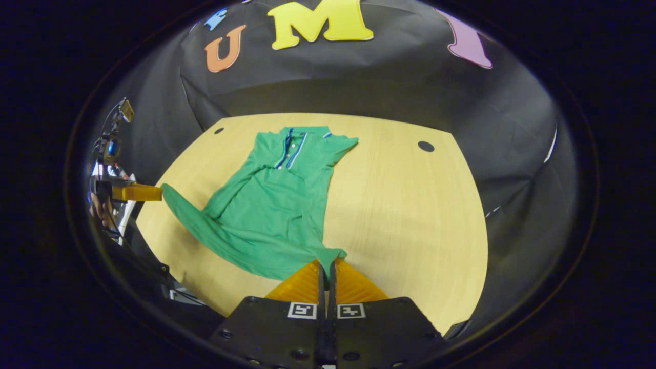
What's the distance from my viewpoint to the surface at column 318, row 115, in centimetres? The surface at column 318, row 115 sits about 57.4 cm away.
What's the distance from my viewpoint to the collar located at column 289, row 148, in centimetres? The collar located at column 289, row 148 sits about 43.3 cm away.
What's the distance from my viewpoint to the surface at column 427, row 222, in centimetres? The surface at column 427, row 222 sits about 26.9 cm away.
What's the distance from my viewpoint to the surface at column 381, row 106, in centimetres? The surface at column 381, row 106 sits about 47.3 cm away.
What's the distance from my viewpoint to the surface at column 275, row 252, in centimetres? The surface at column 275, row 252 sits about 23.8 cm away.
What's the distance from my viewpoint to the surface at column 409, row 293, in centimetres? The surface at column 409, row 293 sits about 18.7 cm away.
